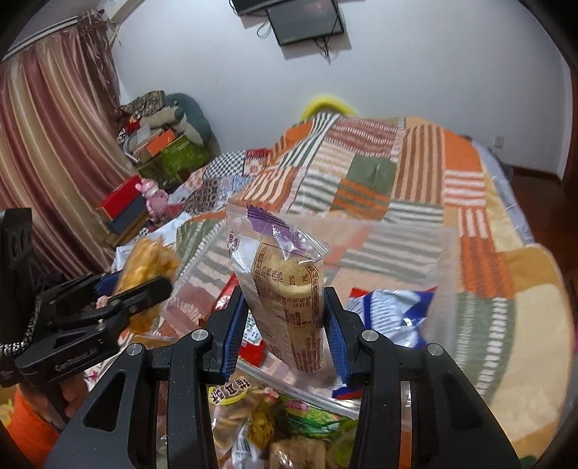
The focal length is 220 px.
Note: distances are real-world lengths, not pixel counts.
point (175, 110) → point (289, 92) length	83cm.
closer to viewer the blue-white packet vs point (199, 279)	The blue-white packet.
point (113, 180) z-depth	133cm.
